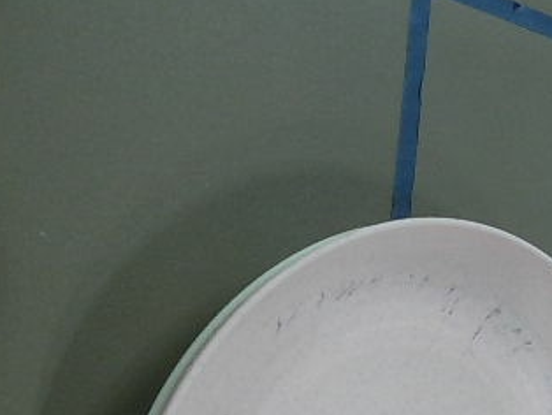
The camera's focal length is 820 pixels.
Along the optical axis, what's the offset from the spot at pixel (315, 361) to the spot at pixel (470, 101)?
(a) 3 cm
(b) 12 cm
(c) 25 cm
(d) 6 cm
d
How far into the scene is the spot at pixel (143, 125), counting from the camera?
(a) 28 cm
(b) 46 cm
a
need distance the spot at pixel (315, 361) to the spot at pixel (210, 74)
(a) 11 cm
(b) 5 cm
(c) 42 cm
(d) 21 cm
a
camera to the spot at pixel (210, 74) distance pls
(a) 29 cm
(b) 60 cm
a
